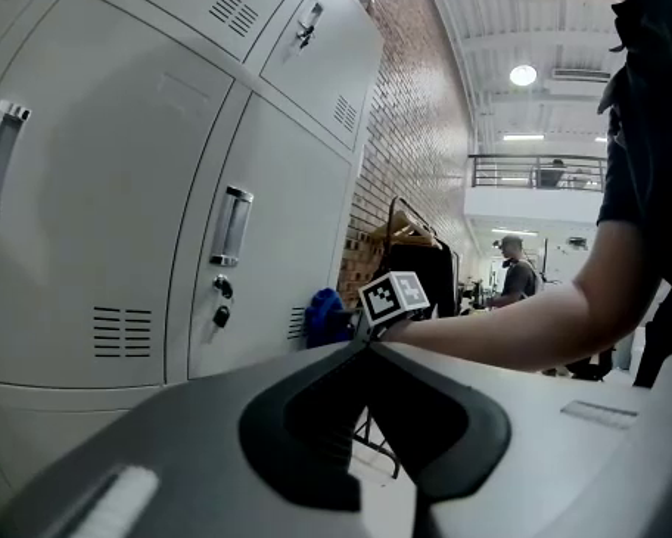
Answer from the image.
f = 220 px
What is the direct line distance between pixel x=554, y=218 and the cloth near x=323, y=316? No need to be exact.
4.6m.

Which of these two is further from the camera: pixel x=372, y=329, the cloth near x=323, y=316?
The cloth near x=323, y=316.

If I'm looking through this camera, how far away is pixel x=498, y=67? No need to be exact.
2.3m.

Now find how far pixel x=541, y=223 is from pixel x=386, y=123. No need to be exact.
3.8m.

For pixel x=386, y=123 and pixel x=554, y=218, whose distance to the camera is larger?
Pixel x=554, y=218.

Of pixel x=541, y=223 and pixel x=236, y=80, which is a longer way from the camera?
Pixel x=541, y=223.

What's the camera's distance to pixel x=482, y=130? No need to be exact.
3.6m.

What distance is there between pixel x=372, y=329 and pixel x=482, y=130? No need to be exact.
5.5m.

